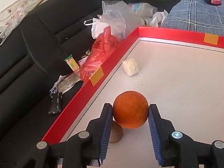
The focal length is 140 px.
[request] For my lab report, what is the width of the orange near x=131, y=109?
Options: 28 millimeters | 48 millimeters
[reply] 28 millimeters
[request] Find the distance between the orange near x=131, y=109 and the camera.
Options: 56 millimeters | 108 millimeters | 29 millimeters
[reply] 108 millimeters
